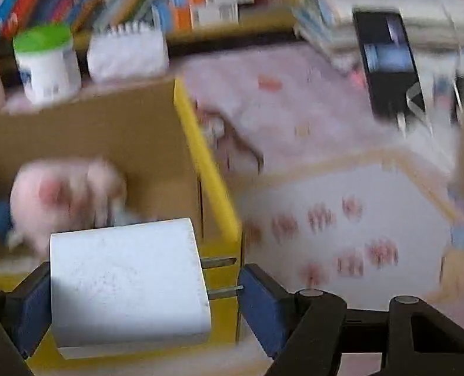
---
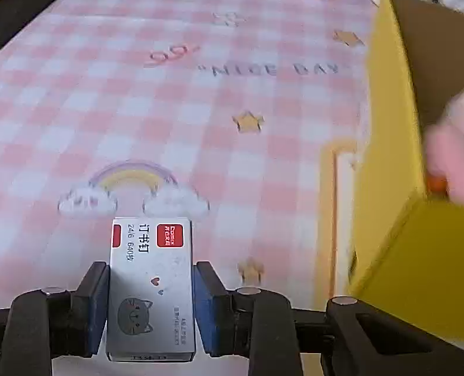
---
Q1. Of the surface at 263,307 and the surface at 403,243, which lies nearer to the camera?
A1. The surface at 263,307.

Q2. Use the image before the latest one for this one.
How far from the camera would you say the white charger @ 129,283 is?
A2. 11.9 cm.

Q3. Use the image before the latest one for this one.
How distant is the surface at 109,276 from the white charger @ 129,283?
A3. 0.6 cm.

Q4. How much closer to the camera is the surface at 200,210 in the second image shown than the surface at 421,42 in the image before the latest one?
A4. 27.1 cm.

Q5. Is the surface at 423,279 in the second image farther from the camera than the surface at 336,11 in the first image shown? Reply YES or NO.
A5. NO.

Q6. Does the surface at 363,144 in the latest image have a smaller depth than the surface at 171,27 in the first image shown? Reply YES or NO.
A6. YES.

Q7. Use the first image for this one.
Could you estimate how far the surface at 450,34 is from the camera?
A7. 57.3 cm.

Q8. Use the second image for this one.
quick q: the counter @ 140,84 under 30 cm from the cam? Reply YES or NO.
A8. NO.

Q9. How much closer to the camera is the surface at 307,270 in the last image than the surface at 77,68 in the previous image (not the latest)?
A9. 33.6 cm.

